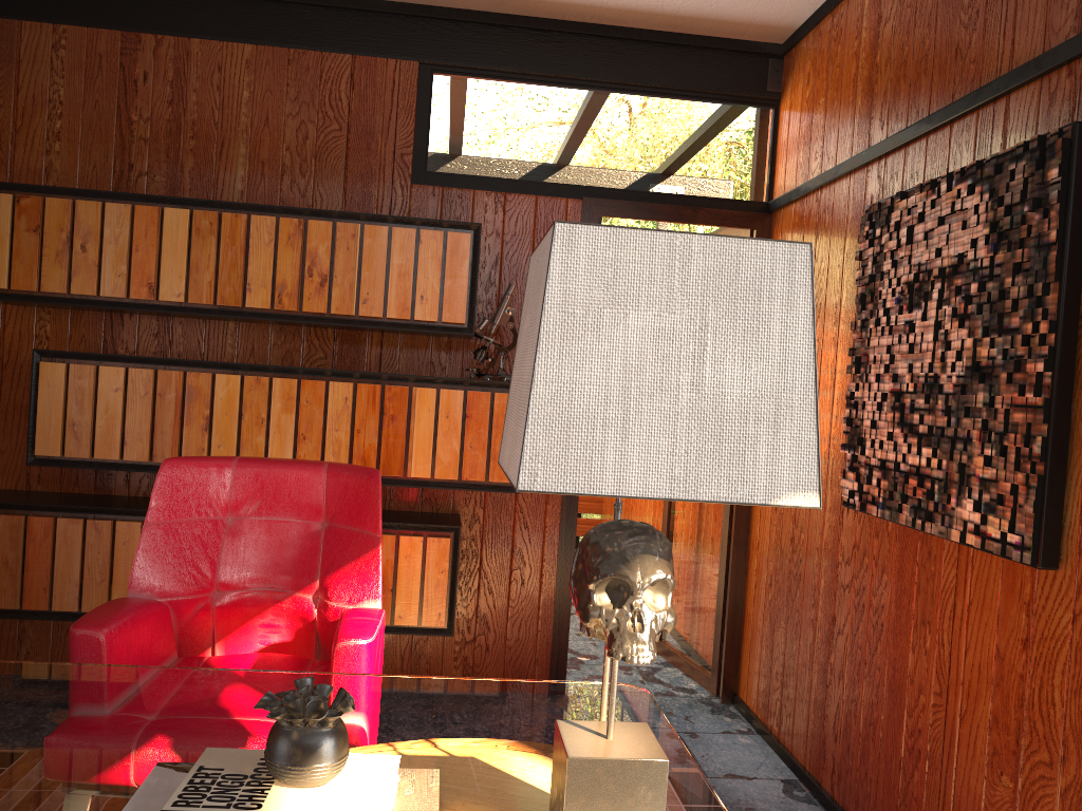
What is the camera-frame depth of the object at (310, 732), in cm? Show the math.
Edges: (306, 676), (305, 787)
Physical size across the view ≈ 13.5 cm
Size in pixels = √((306 - 305)² + (787 - 676)²) = 111 px
Focal length ≈ 940 px
Depth = focal length × physical size / size in pixels = 940 × 13.5 / 111 = 114.3 cm
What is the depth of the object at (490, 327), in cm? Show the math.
Edges: (509, 283), (492, 380)
Physical size across the view ≈ 35.3 cm
Size in pixels = √((509 - 492)² + (380 - 283)²) = 98 px
Depth = focal length × physical size / size in pixels = 940 × 35.3 / 98 = 338.6 cm
